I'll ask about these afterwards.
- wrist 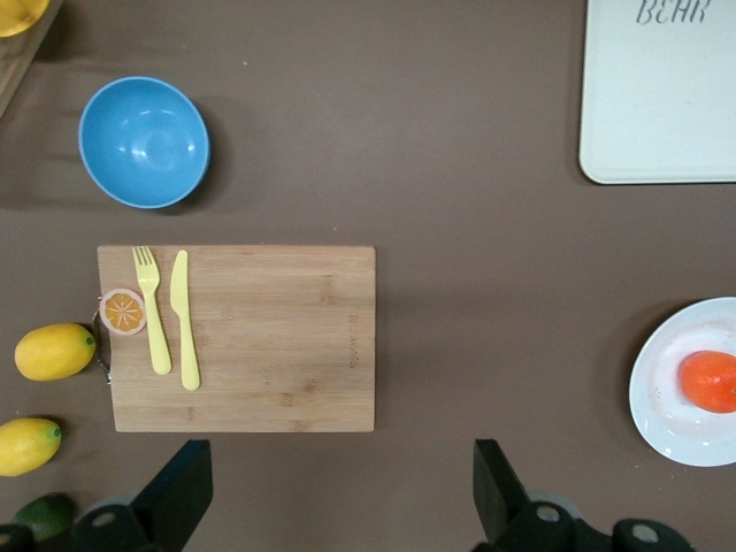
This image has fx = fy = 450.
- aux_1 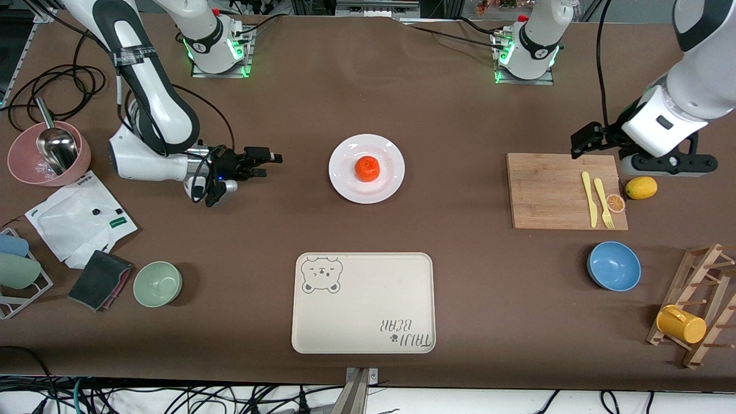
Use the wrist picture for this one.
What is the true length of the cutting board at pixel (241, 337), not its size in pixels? 33.9 cm
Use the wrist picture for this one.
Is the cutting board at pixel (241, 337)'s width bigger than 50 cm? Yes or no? no
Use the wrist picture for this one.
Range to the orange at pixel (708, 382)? 53.7 cm
